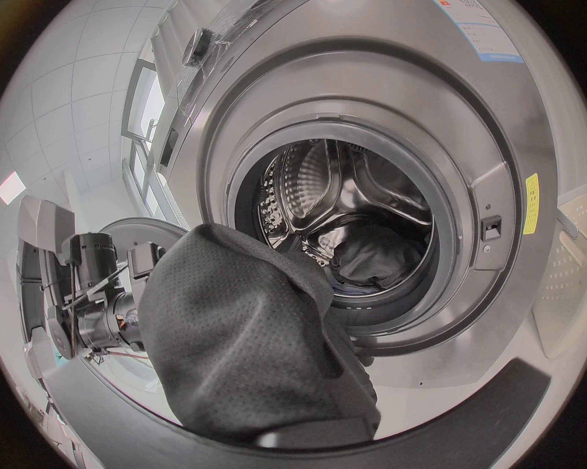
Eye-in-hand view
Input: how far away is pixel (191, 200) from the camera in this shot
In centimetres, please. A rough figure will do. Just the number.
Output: 29
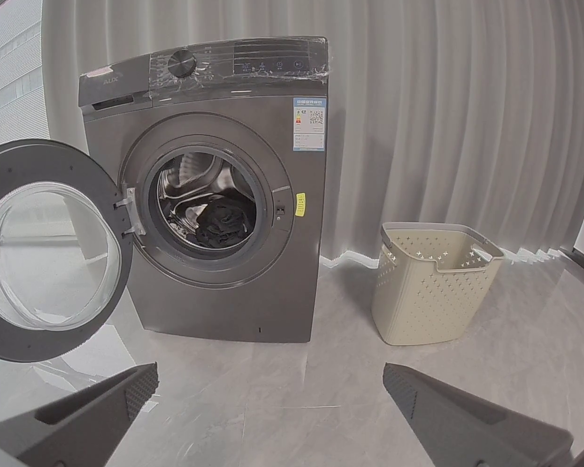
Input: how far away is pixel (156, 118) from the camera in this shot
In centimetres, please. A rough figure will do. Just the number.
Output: 46
